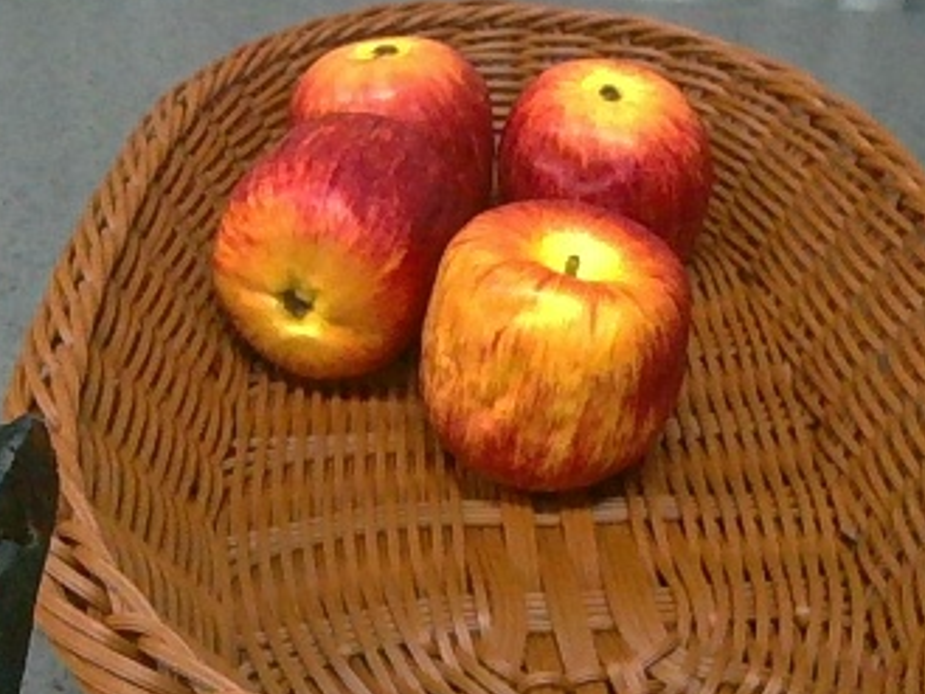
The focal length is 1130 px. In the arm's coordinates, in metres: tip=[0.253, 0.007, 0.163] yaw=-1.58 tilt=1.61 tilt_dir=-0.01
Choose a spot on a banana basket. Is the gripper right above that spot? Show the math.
Banana basket: at (740, 647)
Spot straight below the gripper: below the picture
Offset right in the picture ≈ 0.070 m
Offset up in the picture ≈ 0.094 m
Picture right, in the arm's axes = (cos(yaw), sin(yaw)) = (cos(-1.58), sin(-1.58)) = (-0.009, -1.000)
Picture up, in the arm's axes = (-sin(yaw), cos(yaw)) = (1.000, -0.009)
Move = offset right × picture right + offset up × picture up = 0.070 × (-0.009, -1.000) + 0.094 × (1.000, -0.009) = (0.093, -0.071) m
New position = tip + move = (0.253, 0.007) + (0.093, -0.071) = (0.346, -0.064) m
Length of the move = √(0.093² + (-0.071)²) = 0.117 m
Lined up (within 0.02 m)? 0.117 ≥ 0.02, so no
